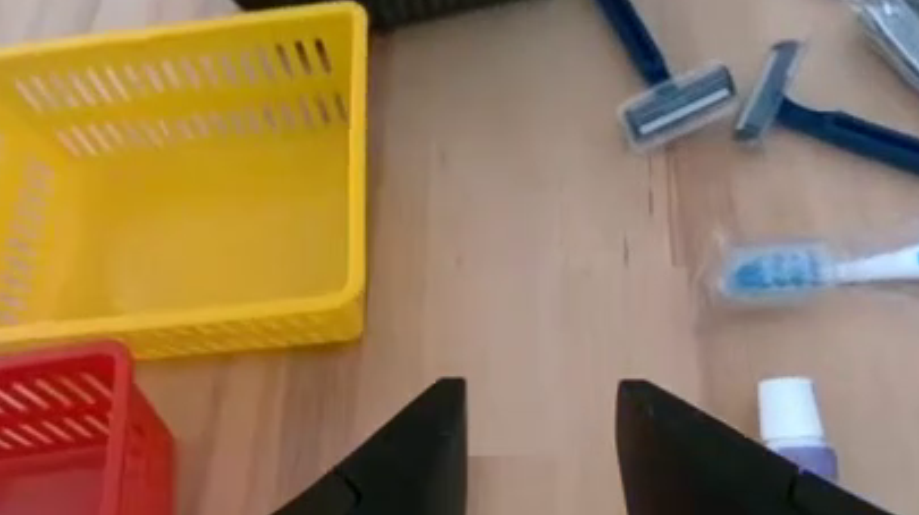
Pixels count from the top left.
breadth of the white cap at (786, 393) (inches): 0.6
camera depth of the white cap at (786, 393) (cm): 21.3
